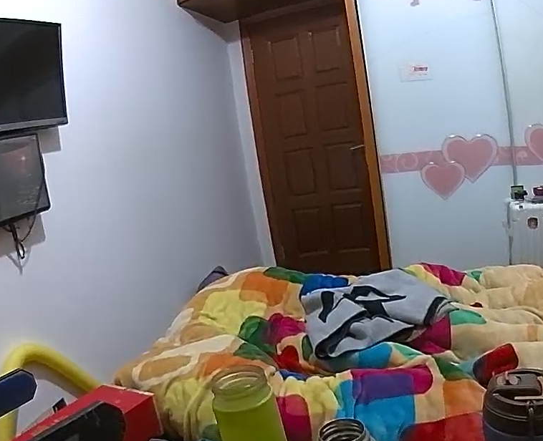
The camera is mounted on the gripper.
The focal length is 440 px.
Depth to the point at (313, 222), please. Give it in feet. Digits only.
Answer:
10.3
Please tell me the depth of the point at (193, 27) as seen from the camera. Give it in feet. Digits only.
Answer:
8.8
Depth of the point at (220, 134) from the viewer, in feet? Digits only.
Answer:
9.7
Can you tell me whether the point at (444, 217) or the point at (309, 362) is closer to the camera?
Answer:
point at (309, 362)
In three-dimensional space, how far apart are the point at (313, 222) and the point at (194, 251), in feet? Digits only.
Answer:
3.2
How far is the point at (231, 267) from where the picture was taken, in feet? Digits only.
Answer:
9.4
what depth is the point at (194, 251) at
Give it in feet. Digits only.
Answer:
8.3
